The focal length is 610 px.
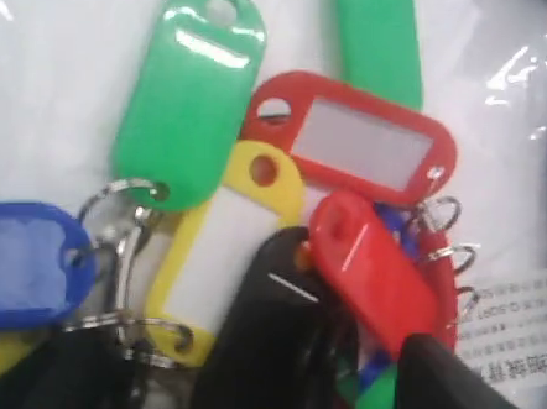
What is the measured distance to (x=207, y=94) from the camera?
114 millimetres

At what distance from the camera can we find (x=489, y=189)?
0.15 m

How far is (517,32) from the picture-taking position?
6.28 inches

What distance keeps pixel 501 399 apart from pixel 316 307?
3.6 cm

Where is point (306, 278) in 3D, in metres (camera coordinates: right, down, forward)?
(0.006, 0.014, 0.117)

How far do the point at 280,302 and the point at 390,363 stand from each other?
0.03 m

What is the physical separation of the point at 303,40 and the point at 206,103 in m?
0.03

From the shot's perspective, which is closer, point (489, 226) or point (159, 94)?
point (159, 94)

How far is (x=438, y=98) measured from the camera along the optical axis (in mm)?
151

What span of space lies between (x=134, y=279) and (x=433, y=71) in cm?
8.8

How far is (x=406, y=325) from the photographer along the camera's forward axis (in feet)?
0.42

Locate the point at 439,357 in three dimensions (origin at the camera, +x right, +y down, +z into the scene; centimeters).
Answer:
(2.8, 2.6, 10.6)

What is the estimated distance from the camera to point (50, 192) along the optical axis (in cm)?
10.7

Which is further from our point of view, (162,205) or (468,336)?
(468,336)

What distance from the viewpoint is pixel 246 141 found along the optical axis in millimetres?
120

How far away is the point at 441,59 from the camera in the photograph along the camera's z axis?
151 millimetres

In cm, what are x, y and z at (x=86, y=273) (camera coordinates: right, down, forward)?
(-3.1, 1.2, 10.0)

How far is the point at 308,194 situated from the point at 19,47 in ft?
0.20

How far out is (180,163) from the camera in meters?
0.11
